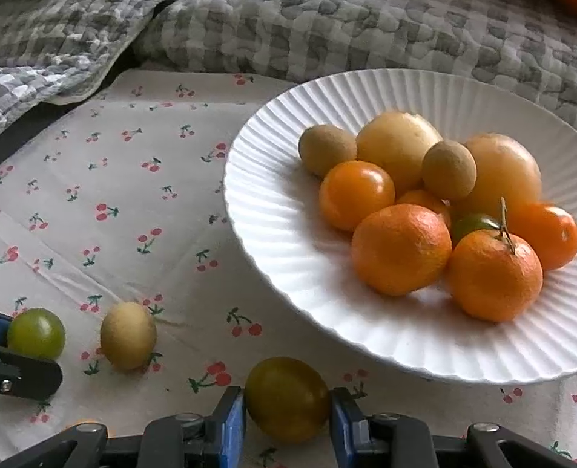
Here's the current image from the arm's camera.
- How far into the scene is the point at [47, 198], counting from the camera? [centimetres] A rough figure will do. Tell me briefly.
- Maybe 26 centimetres.
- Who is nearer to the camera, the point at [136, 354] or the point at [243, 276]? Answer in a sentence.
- The point at [136, 354] sits closer.
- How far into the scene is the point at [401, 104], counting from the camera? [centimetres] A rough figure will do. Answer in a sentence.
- It's roughly 26 centimetres from the lens.
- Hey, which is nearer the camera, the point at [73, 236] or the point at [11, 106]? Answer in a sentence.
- The point at [73, 236] is nearer the lens.
